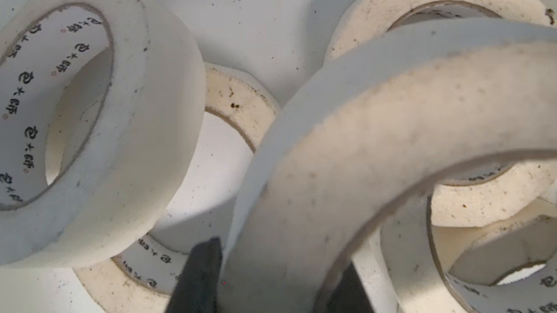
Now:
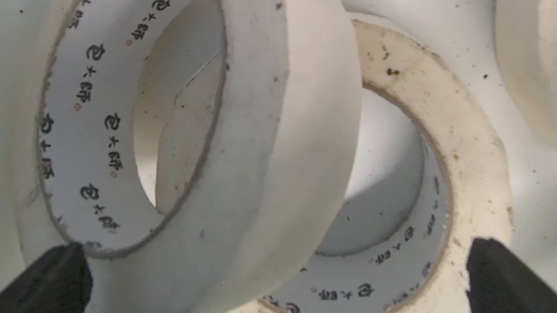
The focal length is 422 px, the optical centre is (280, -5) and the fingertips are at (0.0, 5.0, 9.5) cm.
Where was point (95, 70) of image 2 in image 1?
[23, 91]
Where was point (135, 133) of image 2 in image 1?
[48, 145]
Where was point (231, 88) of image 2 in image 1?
[110, 96]
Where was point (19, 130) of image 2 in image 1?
out of view
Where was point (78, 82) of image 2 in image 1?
[8, 98]
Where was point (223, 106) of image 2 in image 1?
[104, 107]
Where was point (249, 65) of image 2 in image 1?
[122, 83]
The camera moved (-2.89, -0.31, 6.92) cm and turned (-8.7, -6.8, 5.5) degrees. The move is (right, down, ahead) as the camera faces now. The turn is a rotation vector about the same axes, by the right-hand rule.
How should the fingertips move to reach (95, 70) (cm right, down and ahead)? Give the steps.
In image 1: (23, 91)
Lens distortion: small, but non-square pixels can throw off triangulation
Depth by eye ~ 14.6 cm
Right of the camera ~ -6.4 cm
Down from the camera ~ 2.4 cm
Offset = (right, down, depth) - fingertips = (-6.4, 2.4, 14.6) - (0.0, 5.0, 9.5) = (-6.4, -2.6, 5.1) cm
Between the fingers? no
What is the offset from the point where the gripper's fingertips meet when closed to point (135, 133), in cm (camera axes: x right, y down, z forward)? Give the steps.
In image 1: (48, 145)
Lens distortion: small
With the camera's turn undone = (48, 145) rotated by (8.7, 6.8, -5.5) degrees = (128, 87)
Disparity in y = 87 - 133 = -46 px
Pixels from centre = 87 - (-5) = 92 px
Depth = (focal length * move down - pixels from centre * move ahead) / disparity = (422 * (-0.31) - 92 * 6.92) / (-46) = (-130.82 - 636.64) / (-46) = -767.46 / (-46) = 16.7 cm
Right of the camera ~ -5.7 cm
Down from the camera ~ 5.1 cm
Offset = (right, down, depth) - fingertips = (-5.7, 5.1, 16.7) - (0.0, 5.0, 9.5) = (-5.7, 0.1, 7.2) cm
Between the fingers? no
